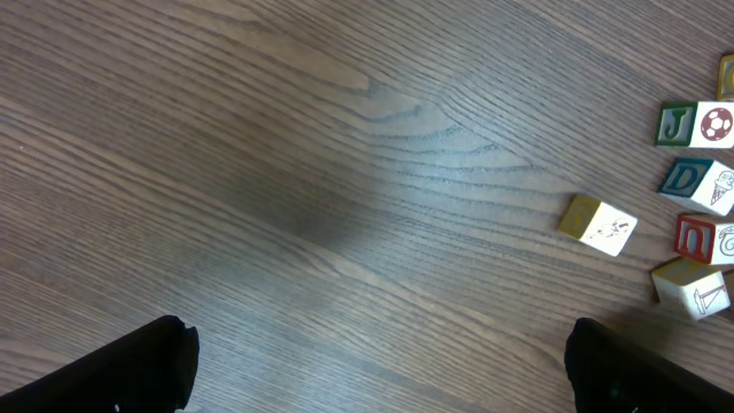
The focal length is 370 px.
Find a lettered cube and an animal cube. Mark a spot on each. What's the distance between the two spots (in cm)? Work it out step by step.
Lettered cube: pixel (694, 122), depth ~ 24.1 cm
Animal cube: pixel (704, 231), depth ~ 26.4 cm
Difference across the image ~ 7.8 cm
Depth difference = 26.4 - 24.1 = 2.3 cm
Total distance = sqrt(difference across the image**2 + depth difference**2) = sqrt(7.8**2 + 2.3**2) = 8.1 cm
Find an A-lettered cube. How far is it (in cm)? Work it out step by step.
Location: (594, 223)
Edge pixels: (588, 243), (607, 204)
Size in pixels = sqrt((607 - 588)**2 + (243 - 204)**2) = 43 px
Actual size ~ 2.9 cm
Distance from the camera = focal length * actual size / size in pixels = 370 * 2.9 / 43 = 25.0 cm
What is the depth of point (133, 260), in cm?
26.9
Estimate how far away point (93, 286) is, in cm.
27.1
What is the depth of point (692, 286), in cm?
26.3
